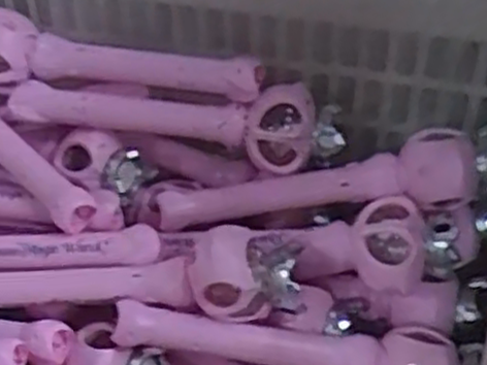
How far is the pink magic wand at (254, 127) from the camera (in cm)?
89.2
